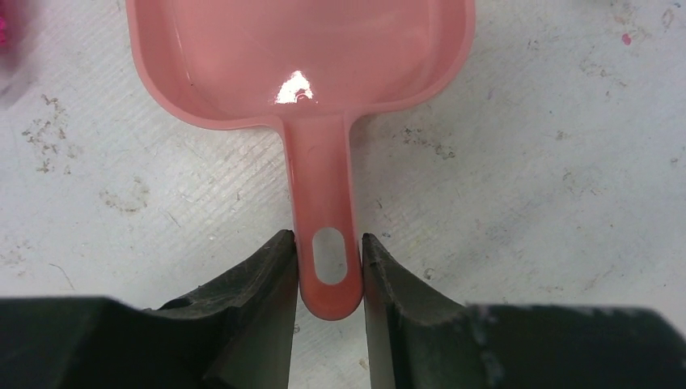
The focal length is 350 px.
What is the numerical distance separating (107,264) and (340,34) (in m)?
0.17

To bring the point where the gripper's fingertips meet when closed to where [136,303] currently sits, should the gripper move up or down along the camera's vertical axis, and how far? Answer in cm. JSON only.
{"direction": "down", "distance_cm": 4.0}

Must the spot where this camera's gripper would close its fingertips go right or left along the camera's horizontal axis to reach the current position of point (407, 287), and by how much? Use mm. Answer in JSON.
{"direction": "right", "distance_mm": 21}

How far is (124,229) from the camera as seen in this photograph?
0.594ft

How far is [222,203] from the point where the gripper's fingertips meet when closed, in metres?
0.06

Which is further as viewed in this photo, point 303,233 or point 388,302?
point 303,233

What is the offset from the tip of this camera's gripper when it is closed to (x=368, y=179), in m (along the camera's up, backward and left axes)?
(0.027, -0.028, -0.019)

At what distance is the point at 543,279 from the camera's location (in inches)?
7.34

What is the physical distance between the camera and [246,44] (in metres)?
0.16

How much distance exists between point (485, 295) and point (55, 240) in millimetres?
230

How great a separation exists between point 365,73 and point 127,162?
12.6 centimetres

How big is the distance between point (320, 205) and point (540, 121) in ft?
0.39

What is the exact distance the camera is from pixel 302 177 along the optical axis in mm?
142

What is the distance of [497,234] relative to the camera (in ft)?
0.60

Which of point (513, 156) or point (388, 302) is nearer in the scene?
point (388, 302)

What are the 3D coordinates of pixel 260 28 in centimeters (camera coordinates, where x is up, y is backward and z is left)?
(7.9, -16.2, 3.7)

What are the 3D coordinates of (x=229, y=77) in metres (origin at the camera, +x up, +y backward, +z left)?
(0.058, -0.166, 0.053)

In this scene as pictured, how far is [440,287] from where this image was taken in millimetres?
187

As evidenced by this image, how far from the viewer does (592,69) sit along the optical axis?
0.17m

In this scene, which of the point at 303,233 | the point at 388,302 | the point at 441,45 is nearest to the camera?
the point at 388,302

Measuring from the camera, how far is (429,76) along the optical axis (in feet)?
0.54

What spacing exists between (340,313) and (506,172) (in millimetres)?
110

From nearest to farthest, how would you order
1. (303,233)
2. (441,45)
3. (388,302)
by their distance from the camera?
(388,302) → (303,233) → (441,45)

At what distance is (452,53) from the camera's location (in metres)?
0.16

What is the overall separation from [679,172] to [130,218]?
283 mm

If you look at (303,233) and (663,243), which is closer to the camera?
(303,233)

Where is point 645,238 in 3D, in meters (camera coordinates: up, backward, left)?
(-0.021, -0.183, -0.161)
